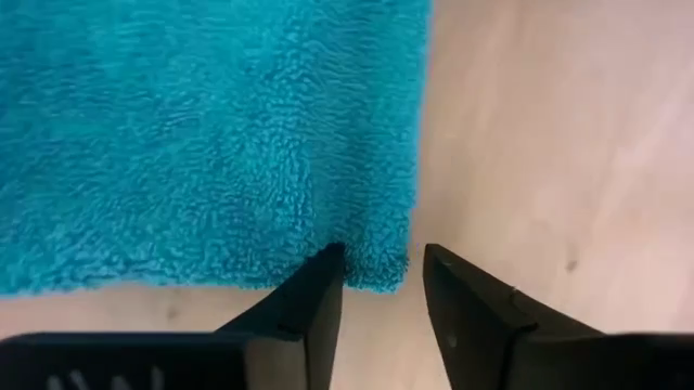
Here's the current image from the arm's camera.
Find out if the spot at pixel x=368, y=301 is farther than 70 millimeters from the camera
yes
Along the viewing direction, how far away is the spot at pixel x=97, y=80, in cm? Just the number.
10.4
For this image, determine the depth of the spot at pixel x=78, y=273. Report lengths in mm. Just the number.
106
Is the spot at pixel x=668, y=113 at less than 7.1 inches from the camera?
yes
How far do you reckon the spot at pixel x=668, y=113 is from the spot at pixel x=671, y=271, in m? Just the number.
0.056
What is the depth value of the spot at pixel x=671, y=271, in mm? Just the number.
125
